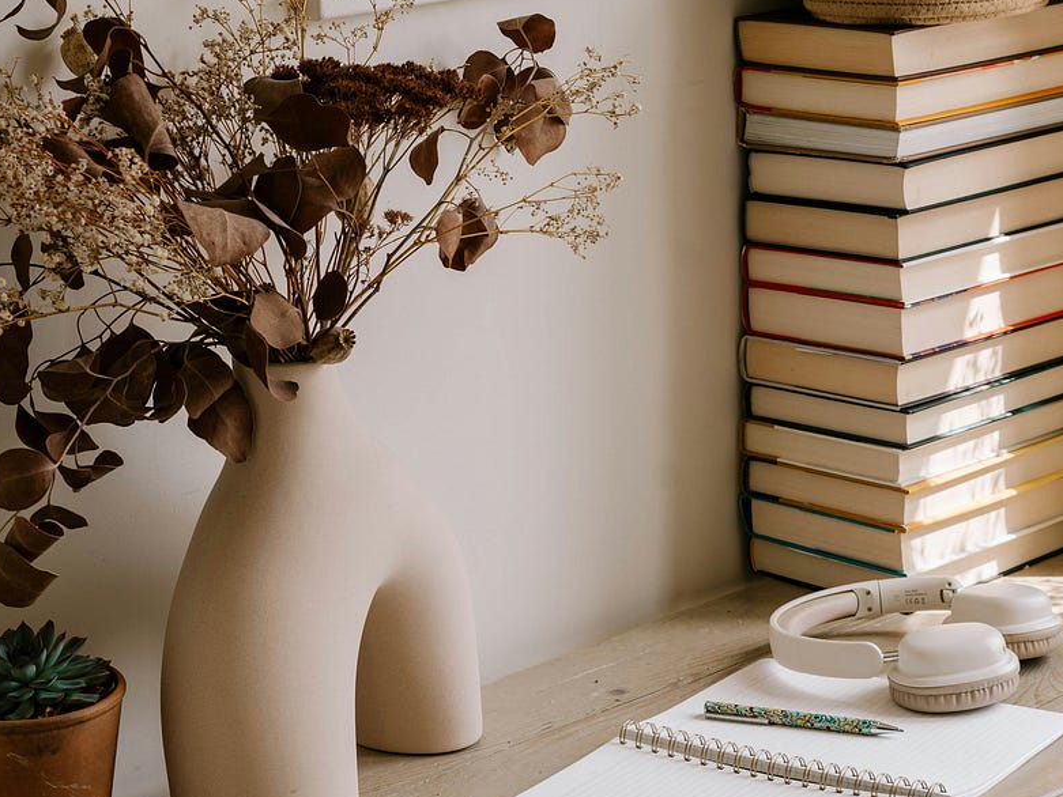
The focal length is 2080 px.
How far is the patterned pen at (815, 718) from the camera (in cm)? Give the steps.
Edges: (703, 709), (902, 730)
Real size across the line of sight ≈ 14.7 cm
Apparent size = √((902 − 703)² + (730 − 709)²) = 200 px
Depth = focal length × real size ÷ apparent size = 2080 × 14.7 ÷ 200 = 152.9 cm
